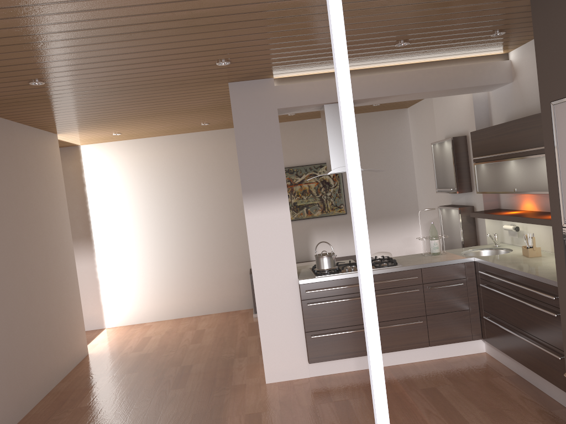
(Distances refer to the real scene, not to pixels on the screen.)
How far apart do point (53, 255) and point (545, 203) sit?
492cm

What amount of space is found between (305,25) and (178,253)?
16.0 ft

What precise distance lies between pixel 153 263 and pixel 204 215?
1.04m

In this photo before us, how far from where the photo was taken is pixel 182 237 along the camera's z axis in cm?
723

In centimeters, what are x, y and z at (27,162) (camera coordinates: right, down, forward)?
(-261, -51, 501)

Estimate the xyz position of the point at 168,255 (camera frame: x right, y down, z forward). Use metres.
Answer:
(-1.69, 0.64, 7.23)

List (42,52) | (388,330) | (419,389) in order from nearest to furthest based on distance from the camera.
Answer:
1. (42,52)
2. (419,389)
3. (388,330)

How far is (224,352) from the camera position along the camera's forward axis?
543 centimetres

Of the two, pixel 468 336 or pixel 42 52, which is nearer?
pixel 42 52

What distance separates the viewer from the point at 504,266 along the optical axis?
3859 millimetres

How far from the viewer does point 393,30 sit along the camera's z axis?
3.33m

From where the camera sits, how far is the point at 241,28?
9.60 ft

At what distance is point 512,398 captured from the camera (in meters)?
3.58

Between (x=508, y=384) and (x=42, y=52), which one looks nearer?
(x=42, y=52)

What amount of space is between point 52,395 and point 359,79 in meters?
4.18

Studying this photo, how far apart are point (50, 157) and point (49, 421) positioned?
2.89m

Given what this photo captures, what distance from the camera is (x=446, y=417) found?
135 inches

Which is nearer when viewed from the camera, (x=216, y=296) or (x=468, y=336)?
(x=468, y=336)

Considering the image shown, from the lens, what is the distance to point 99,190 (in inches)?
281

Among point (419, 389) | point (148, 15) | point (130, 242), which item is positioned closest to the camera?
point (148, 15)

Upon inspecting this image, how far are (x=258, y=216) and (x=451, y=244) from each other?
8.02ft

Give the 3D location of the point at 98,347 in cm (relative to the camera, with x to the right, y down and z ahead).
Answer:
(-236, 173, 625)

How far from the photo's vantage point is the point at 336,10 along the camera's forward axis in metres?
0.92
